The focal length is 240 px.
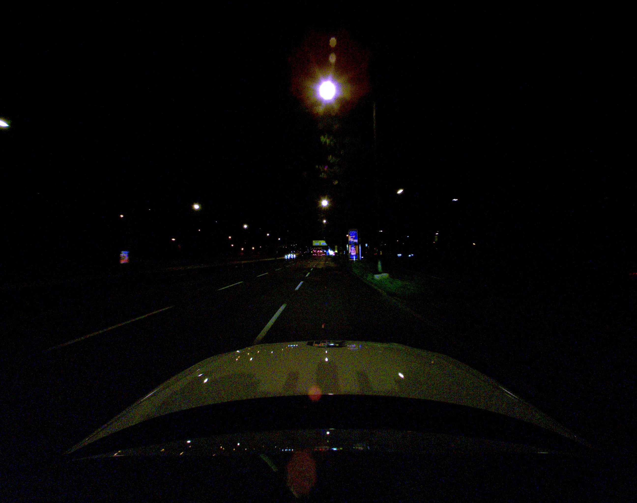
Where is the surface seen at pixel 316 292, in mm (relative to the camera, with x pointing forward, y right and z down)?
(8995, -226, 1597)

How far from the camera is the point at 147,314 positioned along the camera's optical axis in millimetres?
5783

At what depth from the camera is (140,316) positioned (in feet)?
18.4

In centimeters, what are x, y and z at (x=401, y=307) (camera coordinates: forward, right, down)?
(650, 214, 155)

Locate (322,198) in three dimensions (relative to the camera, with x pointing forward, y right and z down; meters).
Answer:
(17.68, -0.05, -3.81)

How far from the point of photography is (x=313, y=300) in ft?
24.8

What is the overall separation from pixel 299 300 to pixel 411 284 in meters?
4.25

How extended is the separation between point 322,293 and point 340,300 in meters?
1.32

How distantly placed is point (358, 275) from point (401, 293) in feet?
22.6

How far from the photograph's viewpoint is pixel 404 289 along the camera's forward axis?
8.36m

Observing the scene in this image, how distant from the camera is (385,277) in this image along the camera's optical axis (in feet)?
32.1

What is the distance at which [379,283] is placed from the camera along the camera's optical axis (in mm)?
10330

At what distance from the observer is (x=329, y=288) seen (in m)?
9.98

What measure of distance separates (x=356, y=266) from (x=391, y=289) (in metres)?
11.4

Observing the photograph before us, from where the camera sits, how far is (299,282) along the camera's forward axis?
12162 millimetres

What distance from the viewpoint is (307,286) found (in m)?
10.8
